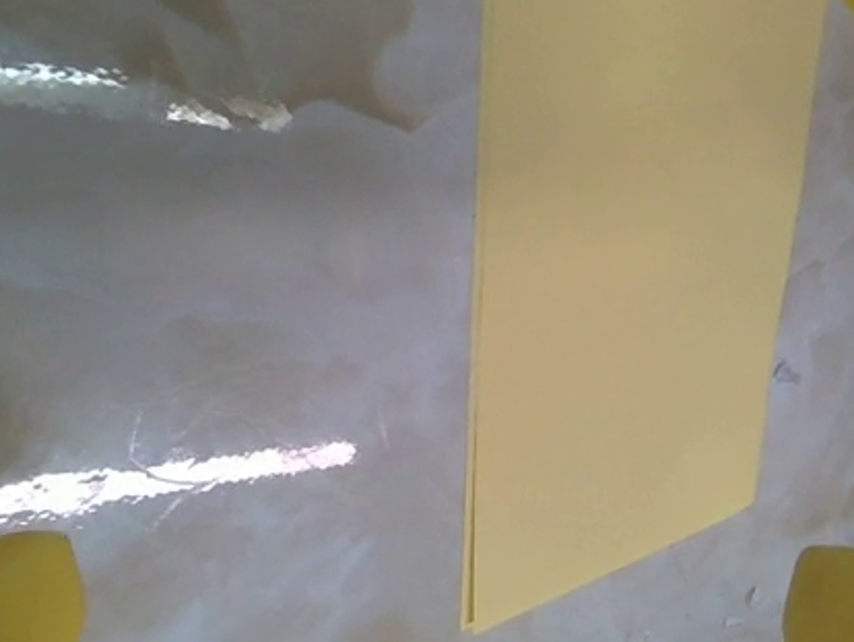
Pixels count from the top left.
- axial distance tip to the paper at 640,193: 8.5 cm.
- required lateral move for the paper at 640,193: Right.
